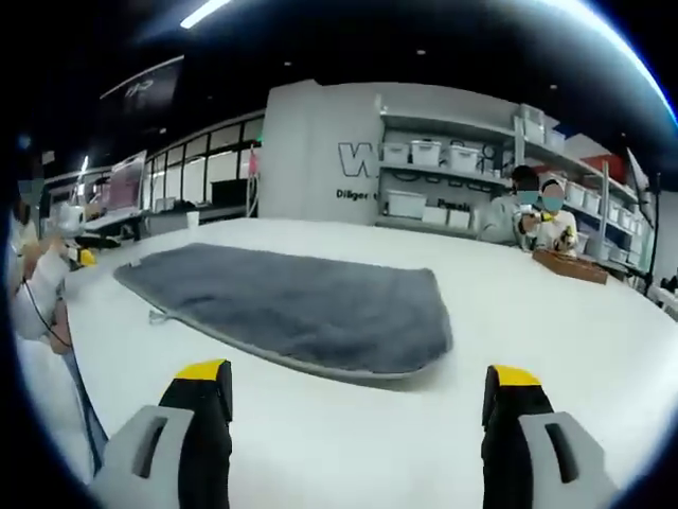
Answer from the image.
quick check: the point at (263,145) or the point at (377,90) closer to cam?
The point at (377,90) is nearer.

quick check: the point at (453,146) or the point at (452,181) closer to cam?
The point at (453,146) is nearer.

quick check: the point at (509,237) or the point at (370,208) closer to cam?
The point at (509,237) is nearer.

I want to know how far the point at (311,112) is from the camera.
I'd estimate 2.51 meters.

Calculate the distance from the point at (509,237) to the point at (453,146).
Straight line: 1.14 meters.

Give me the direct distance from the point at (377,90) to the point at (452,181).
roughly 1.59 meters

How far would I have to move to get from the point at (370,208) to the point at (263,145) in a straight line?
Approximately 1.79 meters.

